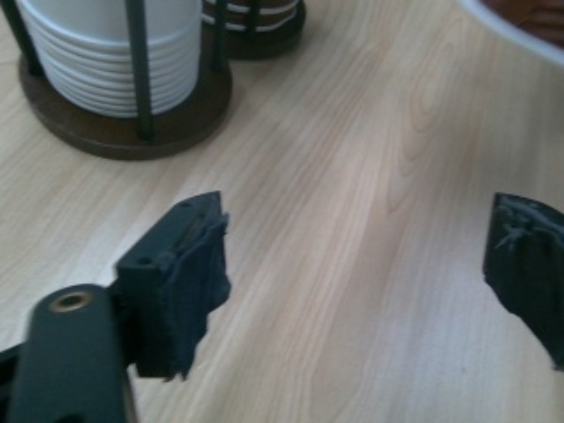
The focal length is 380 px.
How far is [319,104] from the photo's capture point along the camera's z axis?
256mm

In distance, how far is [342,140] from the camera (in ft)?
0.81

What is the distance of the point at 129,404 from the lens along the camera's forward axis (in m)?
0.05

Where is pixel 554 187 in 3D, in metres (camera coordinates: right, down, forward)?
(0.207, -0.018, 0.271)

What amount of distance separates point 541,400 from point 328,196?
0.520ft

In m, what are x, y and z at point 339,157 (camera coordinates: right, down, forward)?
(0.036, -0.034, 0.238)

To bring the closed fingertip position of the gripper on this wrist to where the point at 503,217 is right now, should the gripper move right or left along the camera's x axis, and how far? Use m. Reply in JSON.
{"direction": "right", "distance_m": 0.034}

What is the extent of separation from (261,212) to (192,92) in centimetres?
7.9

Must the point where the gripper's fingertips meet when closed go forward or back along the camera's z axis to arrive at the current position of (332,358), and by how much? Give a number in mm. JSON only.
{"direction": "forward", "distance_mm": 69}

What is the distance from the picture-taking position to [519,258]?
0.08 metres

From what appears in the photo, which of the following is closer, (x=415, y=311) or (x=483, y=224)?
(x=415, y=311)

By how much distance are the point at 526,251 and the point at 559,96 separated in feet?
1.13

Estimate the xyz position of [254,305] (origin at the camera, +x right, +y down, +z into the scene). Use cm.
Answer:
(-1.3, 4.5, 18.3)

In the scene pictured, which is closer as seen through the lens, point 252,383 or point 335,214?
point 252,383

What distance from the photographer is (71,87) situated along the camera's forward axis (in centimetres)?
18.9

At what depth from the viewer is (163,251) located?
0.234 feet

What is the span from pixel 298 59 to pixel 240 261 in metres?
0.16

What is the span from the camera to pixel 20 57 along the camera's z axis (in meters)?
0.20

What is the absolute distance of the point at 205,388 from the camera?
162 millimetres

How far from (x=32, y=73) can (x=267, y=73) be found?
130 mm

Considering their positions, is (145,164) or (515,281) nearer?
(515,281)

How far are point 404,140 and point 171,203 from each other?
15.8cm

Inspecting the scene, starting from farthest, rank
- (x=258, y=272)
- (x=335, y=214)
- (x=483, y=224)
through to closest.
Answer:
(x=483, y=224)
(x=335, y=214)
(x=258, y=272)

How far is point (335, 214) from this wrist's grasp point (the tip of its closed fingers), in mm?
108

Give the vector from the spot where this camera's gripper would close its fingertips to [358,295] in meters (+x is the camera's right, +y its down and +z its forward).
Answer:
(0.020, 0.042, 0.086)

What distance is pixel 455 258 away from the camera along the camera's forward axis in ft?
0.72

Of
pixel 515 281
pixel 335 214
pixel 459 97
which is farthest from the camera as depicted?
pixel 459 97
